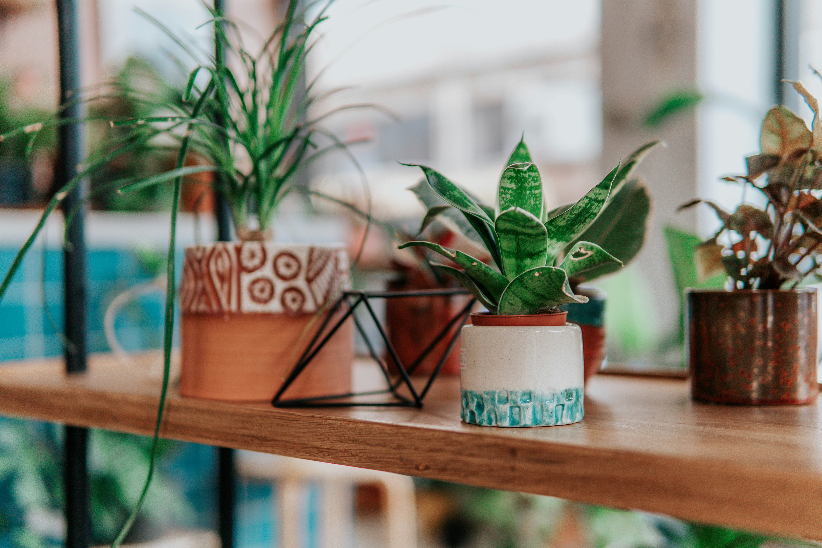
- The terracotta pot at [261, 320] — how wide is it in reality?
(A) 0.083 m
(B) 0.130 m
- B
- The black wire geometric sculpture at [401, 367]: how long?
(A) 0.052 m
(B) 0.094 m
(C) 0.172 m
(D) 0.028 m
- C
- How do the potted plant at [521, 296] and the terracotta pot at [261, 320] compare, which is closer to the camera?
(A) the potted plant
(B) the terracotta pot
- A
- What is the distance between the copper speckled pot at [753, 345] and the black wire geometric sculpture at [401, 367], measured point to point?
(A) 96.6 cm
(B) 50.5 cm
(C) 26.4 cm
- C
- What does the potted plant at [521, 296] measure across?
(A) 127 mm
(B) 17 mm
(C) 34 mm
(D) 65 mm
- A
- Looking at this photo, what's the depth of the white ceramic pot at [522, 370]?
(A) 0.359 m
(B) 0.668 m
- B
